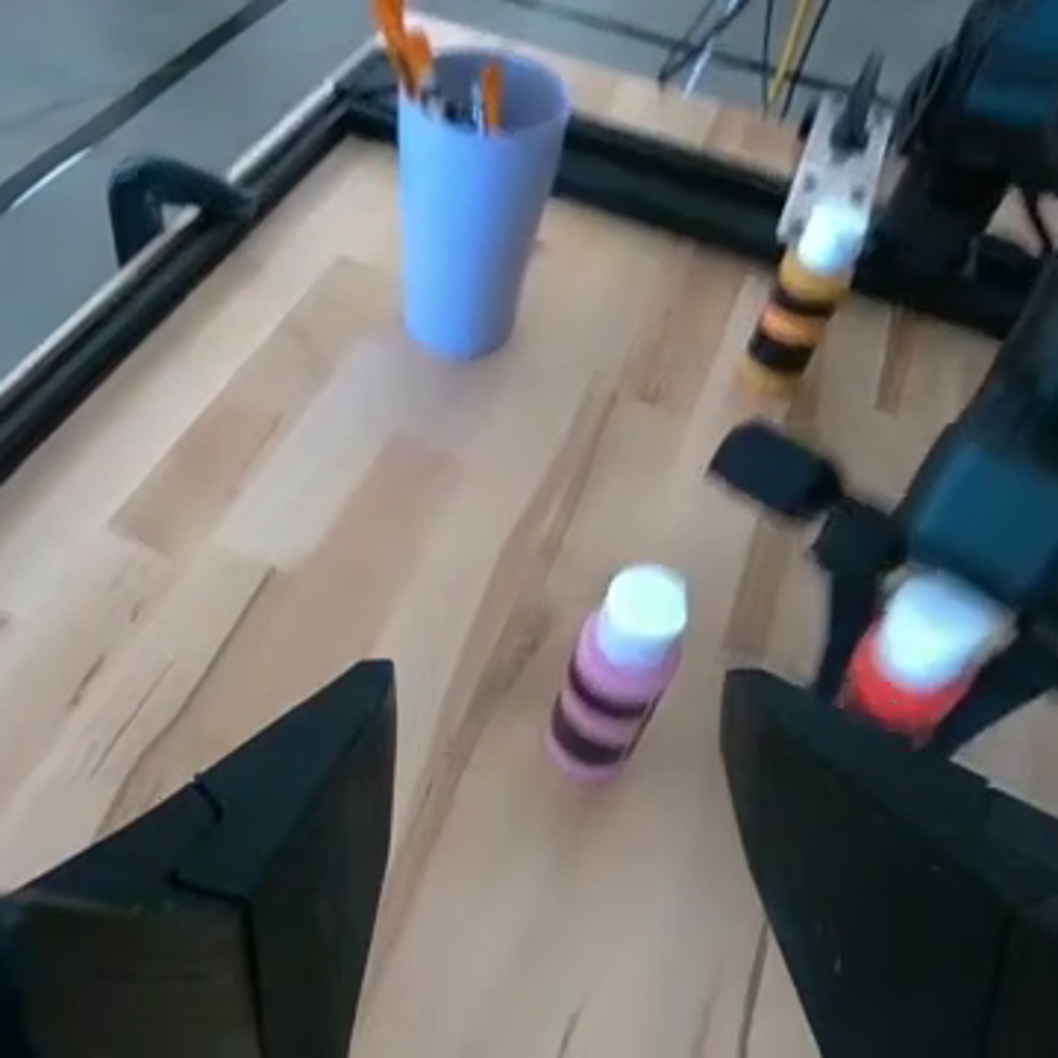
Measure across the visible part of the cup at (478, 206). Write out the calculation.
Actual size ≈ 6.4 cm
Endpoints: (401, 188), (538, 220)
Apparent size = √((538 − 401)² + (220 − 188)²) = 141 px
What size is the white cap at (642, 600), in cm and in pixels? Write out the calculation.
Actual size ≈ 3.1 cm
Endpoints: (642, 565), (642, 665)
Apparent size = 665 − 565 = 100 px
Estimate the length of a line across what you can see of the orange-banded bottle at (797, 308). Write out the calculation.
Actual size ≈ 10.3 cm
Endpoints: (757, 389), (850, 203)
Apparent size = √((850 − 757)² + (389 − 203)²) = 208 px
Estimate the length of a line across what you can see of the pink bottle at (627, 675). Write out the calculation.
Actual size ≈ 3.1 cm
Endpoints: (575, 657), (667, 689)
Apparent size = √((667 − 575)² + (689 − 657)²) = 97 px
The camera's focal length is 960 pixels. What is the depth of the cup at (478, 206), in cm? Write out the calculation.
Distance from the camera = focal length × actual size / apparent size = 960 × 6.4 / 141 = 43.6 cm
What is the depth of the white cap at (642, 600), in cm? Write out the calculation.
Distance from the camera = focal length × actual size / apparent size = 960 × 3.1 / 100 = 29.8 cm
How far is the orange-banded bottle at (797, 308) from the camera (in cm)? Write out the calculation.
Distance from the camera = focal length × actual size / apparent size = 960 × 10.3 / 208 = 47.5 cm
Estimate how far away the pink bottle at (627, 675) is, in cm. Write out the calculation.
Distance from the camera = focal length × actual size / apparent size = 960 × 3.1 / 97 = 30.7 cm
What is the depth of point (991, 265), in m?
0.562
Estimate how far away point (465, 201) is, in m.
0.417
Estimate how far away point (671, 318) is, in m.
0.535
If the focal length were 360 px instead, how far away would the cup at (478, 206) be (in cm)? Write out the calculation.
Distance from the camera = focal length × actual size / apparent size = 360 × 6.4 / 141 = 16.3 cm
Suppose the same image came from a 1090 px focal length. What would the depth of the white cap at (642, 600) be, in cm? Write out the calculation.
Distance from the camera = focal length × actual size / apparent size = 1090 × 3.1 / 100 = 33.8 cm
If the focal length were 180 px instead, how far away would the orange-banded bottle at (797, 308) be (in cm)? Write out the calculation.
Distance from the camera = focal length × actual size / apparent size = 180 × 10.3 / 208 = 8.9 cm
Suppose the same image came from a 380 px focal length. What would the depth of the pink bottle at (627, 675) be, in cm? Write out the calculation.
Distance from the camera = focal length × actual size / apparent size = 380 × 3.1 / 97 = 12.1 cm
